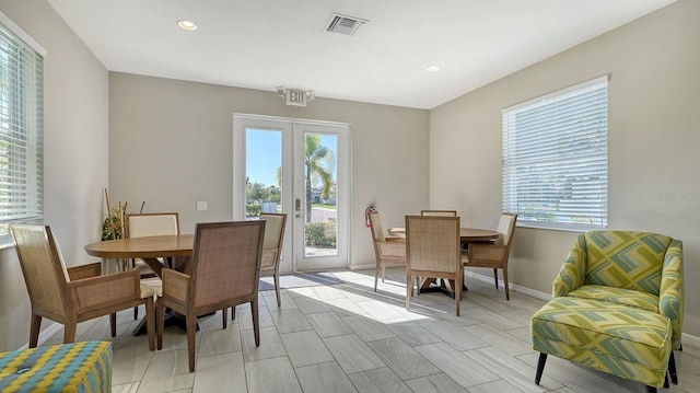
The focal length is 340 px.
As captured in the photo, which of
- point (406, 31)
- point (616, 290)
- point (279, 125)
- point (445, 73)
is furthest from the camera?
point (279, 125)

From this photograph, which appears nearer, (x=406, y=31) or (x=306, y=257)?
(x=406, y=31)

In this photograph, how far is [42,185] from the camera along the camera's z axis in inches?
104

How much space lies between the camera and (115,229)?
12.4ft

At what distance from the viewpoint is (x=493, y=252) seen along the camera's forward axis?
146 inches

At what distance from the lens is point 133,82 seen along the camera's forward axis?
4180 millimetres

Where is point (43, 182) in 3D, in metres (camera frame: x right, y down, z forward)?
(-2.36, -0.11, 2.65)

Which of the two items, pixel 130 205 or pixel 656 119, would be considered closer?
pixel 656 119

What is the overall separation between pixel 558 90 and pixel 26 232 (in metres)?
4.55

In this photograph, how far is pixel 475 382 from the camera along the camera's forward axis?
2.05 m

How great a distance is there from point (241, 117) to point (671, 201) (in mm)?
4661

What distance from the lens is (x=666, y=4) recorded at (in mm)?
2703

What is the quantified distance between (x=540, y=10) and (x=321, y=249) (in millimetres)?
3915

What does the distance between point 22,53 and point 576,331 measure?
158 inches

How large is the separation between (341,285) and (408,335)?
169 cm

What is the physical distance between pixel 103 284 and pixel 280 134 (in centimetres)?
322

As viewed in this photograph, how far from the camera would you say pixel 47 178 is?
271 cm

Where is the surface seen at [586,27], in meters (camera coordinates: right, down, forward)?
(2.10, -1.50, 3.06)

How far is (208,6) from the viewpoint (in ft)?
8.88

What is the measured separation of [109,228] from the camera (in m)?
3.75

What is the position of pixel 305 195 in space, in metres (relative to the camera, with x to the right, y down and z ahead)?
(-0.66, -0.02, 5.13)

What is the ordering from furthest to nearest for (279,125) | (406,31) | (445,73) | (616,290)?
1. (279,125)
2. (445,73)
3. (406,31)
4. (616,290)

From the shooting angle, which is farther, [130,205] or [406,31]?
[130,205]
